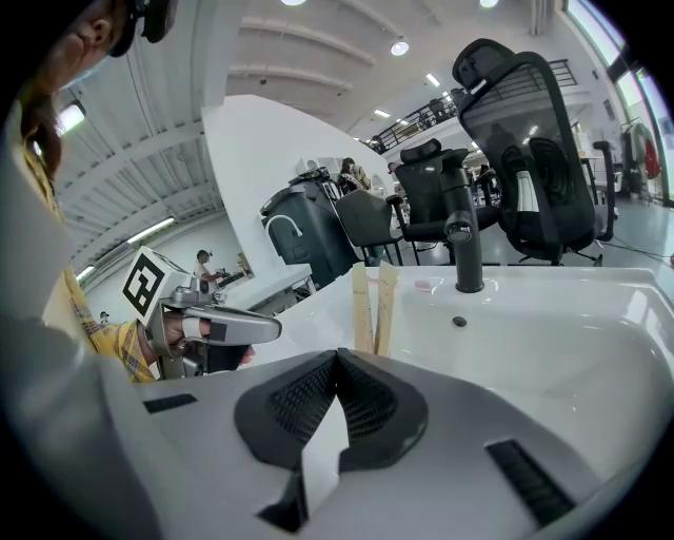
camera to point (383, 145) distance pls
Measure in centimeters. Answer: I'd estimate 484.3 centimeters.
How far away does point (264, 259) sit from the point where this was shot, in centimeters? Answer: Approximately 148.9 centimeters.
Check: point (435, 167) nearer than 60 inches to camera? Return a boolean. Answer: True
